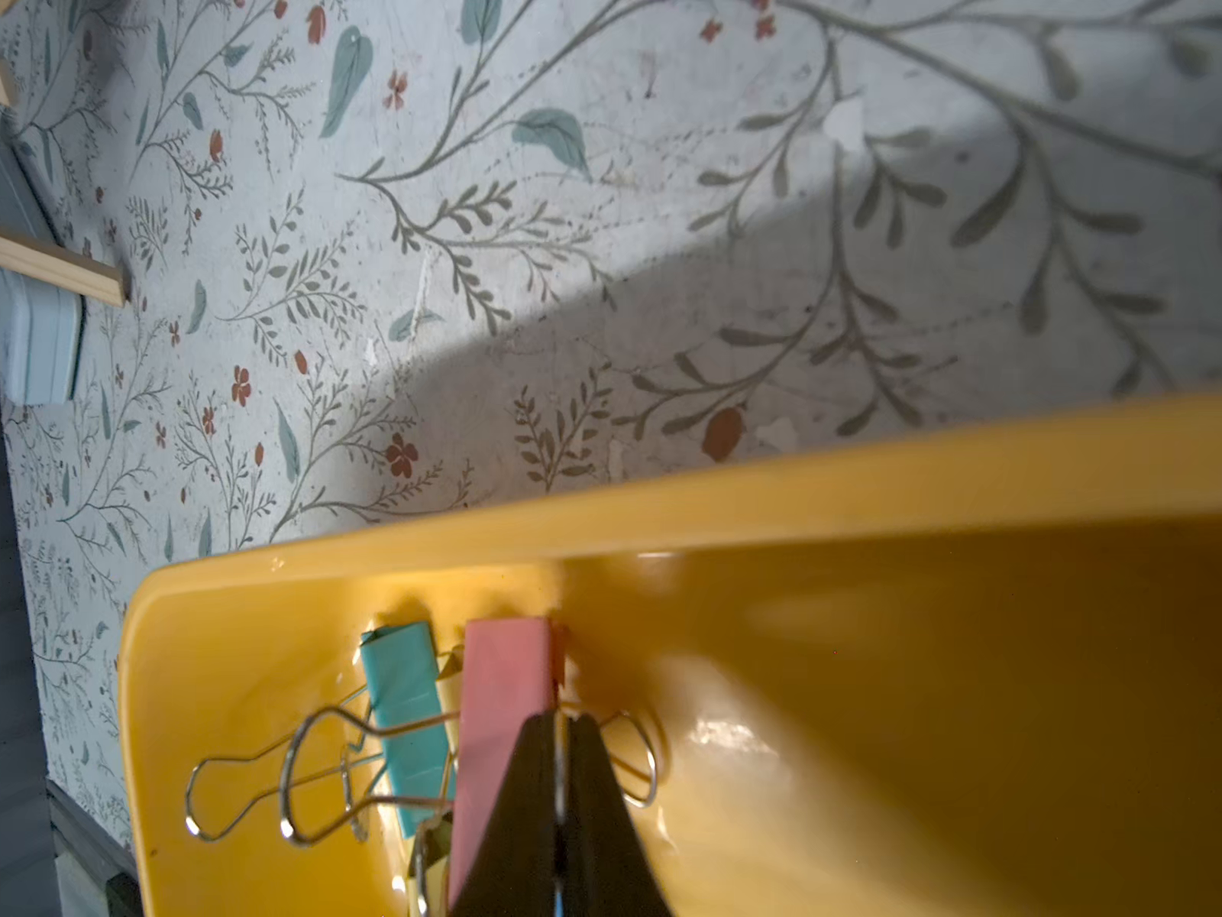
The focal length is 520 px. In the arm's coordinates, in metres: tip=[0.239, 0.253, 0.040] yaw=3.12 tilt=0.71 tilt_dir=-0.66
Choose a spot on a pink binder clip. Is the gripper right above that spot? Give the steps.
Pink binder clip: pixel (500, 714)
Where the gripper would land: (635, 681)
Error right in the picture ≈ -0.014 m
Error up in the picture ≈ 0.002 m
Picture right, in the arm's axes = (cos(yaw), sin(yaw)) = (cos(3.12), sin(3.12)) = (-1.000, 0.022)
Picture up, in the arm's axes = (-sin(yaw), cos(yaw)) = (-0.022, -1.000)
Move = error right · picture right + error up · picture up = -0.014 · (-1.000, 0.022) + 0.002 · (-0.022, -1.000) = (0.014, -0.002) m
Target = tip + move = (0.239, 0.253) + (0.014, -0.002) = (0.253, 0.251) m
Distance to move = √(0.014² + (-0.002)²) = 0.014 m
Lined up (within 0.02 m)? 0.014 < 0.02, so yes
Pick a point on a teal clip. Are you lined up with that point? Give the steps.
Teal clip: pixel (405, 714)
Where the gripper would land: (635, 681)
Error right in the picture ≈ -0.065 m
Error up in the picture ≈ -0.022 m
Picture right, in the arm's axes = (cos(yaw), sin(yaw)) = (cos(3.12), sin(3.12)) = (-1.000, 0.022)
Picture up, in the arm's axes = (-sin(yaw), cos(yaw)) = (-0.022, -1.000)
Move = error right · picture right + error up · picture up = -0.065 · (-1.000, 0.022) + (-0.022) · (-0.022, -1.000) = (0.065, 0.021) m
Target = tip + move = (0.239, 0.253) + (0.065, 0.021) = (0.304, 0.274) m
Distance to move = √(0.065² + 0.021²) = 0.068 m
Lined up (within 0.02 m)? 0.068 ≥ 0.02, so no
